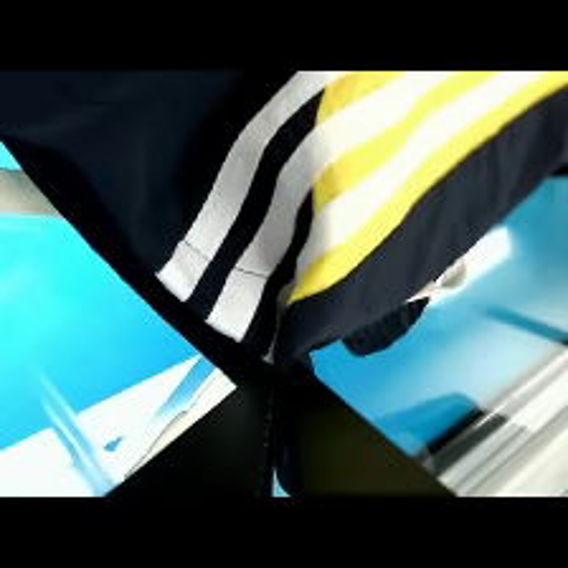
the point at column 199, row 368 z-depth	23 cm
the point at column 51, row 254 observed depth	18 cm
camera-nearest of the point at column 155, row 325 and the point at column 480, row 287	the point at column 155, row 325
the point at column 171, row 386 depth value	23 cm
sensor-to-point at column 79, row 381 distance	20 cm
